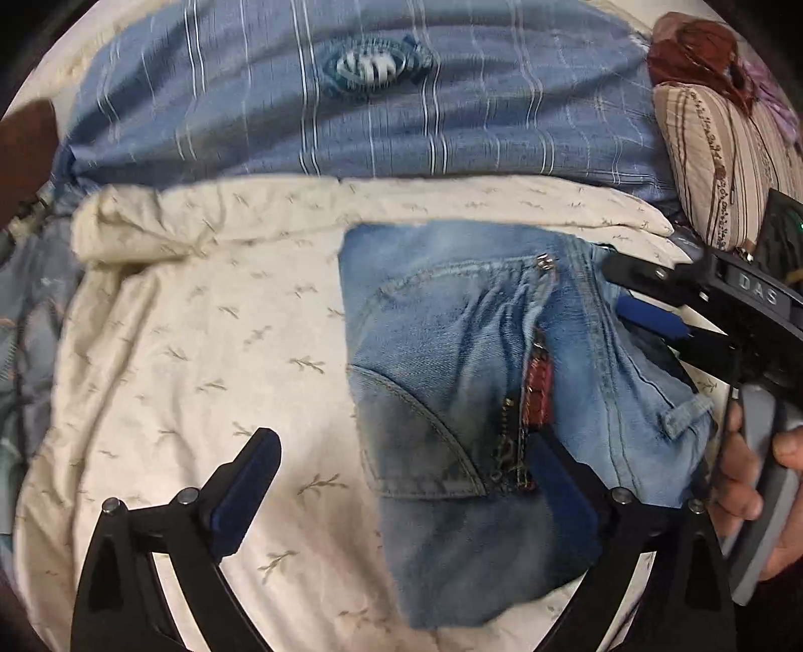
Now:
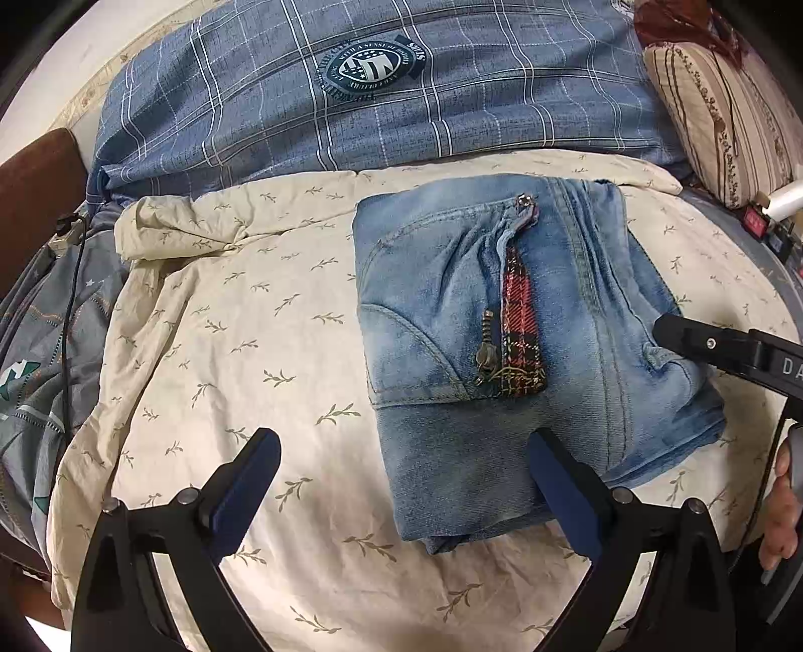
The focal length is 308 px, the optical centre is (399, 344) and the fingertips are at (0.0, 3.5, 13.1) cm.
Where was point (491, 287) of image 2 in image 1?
[512, 371]
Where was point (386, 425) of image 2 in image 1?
[390, 515]
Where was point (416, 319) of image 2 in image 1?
[429, 401]
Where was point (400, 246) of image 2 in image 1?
[406, 300]
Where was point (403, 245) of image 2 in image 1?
[409, 300]
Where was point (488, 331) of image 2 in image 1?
[506, 422]
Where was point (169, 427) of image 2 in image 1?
[129, 472]
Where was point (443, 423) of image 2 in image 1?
[457, 517]
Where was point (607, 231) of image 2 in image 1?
[614, 296]
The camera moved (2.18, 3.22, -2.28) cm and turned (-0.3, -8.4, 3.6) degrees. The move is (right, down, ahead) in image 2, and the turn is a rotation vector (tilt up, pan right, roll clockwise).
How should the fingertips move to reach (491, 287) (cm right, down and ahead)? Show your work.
Match in image 1: (512, 371)
Lens distortion: small
Corrected for the turn = (512, 371) rotated by (0.3, 8.4, -3.6) degrees = (568, 362)
Shift in x = 568 - 491 = 77 px
Pixels from centre = 568 - 399 = 169 px
Depth = (focal length * move right - pixels from centre * move ahead) / shift = (308 * 2.18 - 169 * (-2.28)) / 77 = (671.44 - (-385.32)) / 77 = 1056.76 / 77 = 13.7 cm
Right of the camera ≈ 4.3 cm
Down from the camera ≈ -2.7 cm
Offset = (right, down, depth) - fingertips = (4.3, -2.7, 13.7) - (0.0, 3.5, 13.1) = (4.3, -6.2, 0.6) cm
Between the fingers? no
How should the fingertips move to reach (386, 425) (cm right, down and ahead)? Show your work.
Match in image 1: (390, 515)
Lens distortion: too large to triangulate
Depth by eye ≈ 13.0 cm
Right of the camera = (x - centre x) * depth / focal length = (386 - 399) * 13.0 / 308 = -0.5 cm
Down from the camera = (y - centre y) * depth / focal length = (425 - 344) * 13.0 / 308 = 3.4 cm
Offset = (right, down, depth) - fingertips = (-0.5, 3.4, 13.0) - (0.0, 3.5, 13.1) = (-0.5, -0.1, -0.1) cm
Between the fingers? yes
